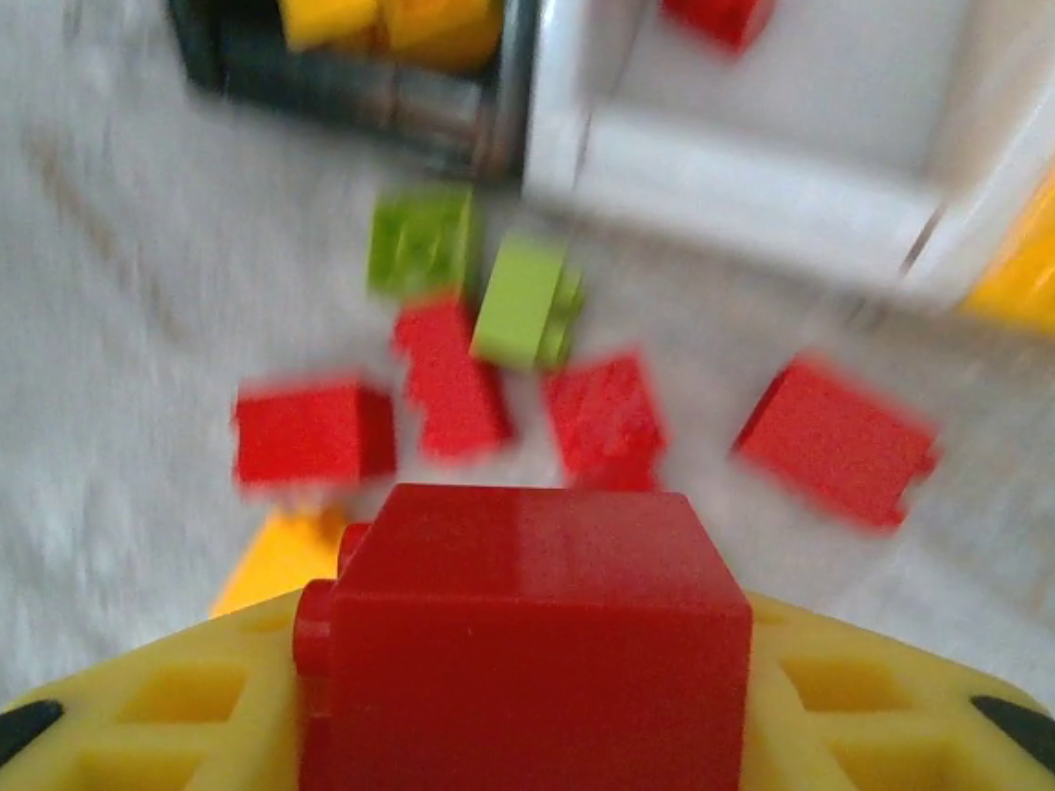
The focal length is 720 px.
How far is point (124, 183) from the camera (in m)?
0.27
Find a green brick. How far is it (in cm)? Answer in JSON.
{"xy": [530, 310], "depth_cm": 20.4}
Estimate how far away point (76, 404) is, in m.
0.26
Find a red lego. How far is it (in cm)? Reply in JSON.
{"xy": [506, 638], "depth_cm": 6.1}
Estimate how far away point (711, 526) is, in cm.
21.5
